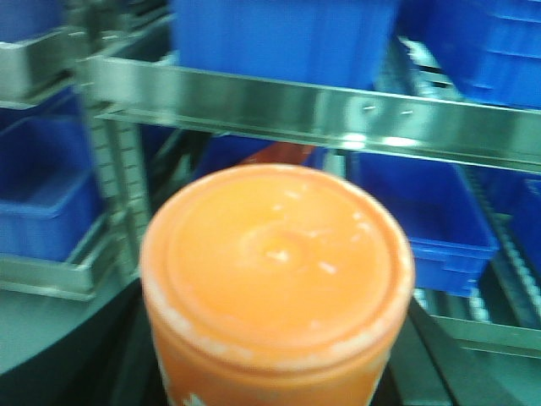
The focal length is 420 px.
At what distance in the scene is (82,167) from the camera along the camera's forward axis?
117.4cm

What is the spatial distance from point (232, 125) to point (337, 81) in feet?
0.597

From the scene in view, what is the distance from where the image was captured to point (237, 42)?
0.633 metres

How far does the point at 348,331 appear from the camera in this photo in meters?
0.070

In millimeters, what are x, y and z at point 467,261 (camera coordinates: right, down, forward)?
(457, 170, 935)

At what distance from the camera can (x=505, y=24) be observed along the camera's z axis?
2.096ft

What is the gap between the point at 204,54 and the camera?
2.140 ft

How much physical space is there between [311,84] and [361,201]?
57.3cm

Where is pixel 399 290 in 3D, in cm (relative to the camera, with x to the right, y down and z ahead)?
(2.5, 1.9, 7.6)

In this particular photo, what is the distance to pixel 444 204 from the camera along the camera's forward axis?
116.7 centimetres

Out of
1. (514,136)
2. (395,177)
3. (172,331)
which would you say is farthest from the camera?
(395,177)

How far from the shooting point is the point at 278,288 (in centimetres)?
7.6

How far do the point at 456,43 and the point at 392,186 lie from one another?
1.681 feet

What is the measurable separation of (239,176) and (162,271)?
29 millimetres

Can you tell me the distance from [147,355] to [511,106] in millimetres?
791

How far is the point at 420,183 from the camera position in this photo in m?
1.188

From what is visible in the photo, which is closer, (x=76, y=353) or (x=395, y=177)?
(x=76, y=353)

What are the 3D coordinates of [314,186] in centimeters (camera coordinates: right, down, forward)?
(1.2, 0.0, 9.6)

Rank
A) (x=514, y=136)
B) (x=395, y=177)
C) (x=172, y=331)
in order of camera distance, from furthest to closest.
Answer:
(x=395, y=177) → (x=514, y=136) → (x=172, y=331)

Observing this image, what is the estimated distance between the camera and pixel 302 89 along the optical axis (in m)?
0.630

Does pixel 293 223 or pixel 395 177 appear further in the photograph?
pixel 395 177

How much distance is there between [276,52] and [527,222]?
0.905m

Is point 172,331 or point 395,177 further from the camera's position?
point 395,177
